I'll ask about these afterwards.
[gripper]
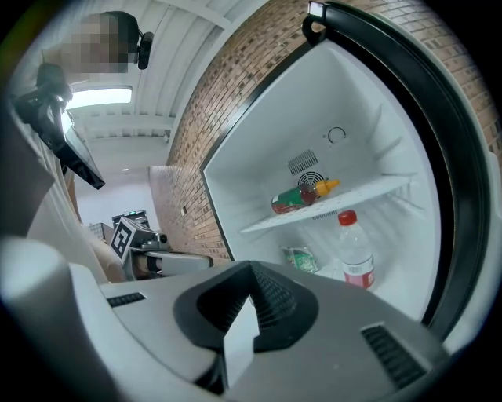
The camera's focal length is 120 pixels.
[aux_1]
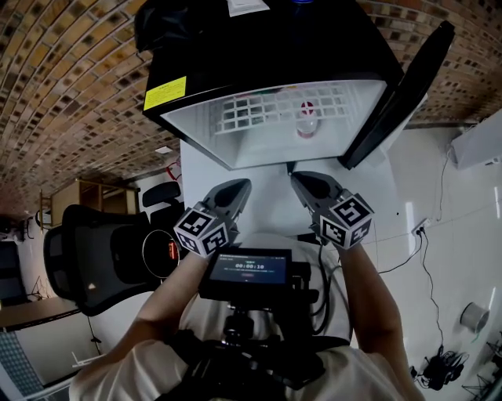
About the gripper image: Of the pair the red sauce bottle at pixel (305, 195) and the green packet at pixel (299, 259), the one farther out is the green packet.
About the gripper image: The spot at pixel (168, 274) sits 134 millimetres from the camera.
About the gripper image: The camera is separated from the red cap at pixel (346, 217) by 165 millimetres.
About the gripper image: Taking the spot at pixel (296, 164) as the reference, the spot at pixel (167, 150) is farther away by 1433 millimetres.
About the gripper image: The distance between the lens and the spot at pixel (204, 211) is 1118 millimetres.
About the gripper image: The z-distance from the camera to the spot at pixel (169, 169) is 1772 millimetres.
